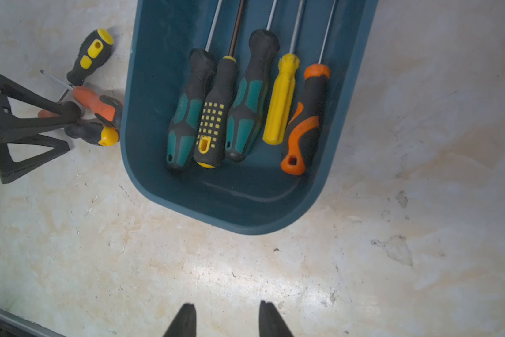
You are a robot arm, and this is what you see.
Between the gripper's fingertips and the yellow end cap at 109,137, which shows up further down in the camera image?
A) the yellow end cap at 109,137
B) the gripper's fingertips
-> B
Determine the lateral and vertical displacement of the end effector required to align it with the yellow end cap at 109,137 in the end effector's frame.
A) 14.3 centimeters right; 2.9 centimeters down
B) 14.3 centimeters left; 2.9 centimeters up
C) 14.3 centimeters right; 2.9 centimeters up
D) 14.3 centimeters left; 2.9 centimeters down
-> B
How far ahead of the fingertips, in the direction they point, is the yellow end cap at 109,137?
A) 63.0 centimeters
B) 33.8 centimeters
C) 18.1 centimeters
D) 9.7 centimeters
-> C
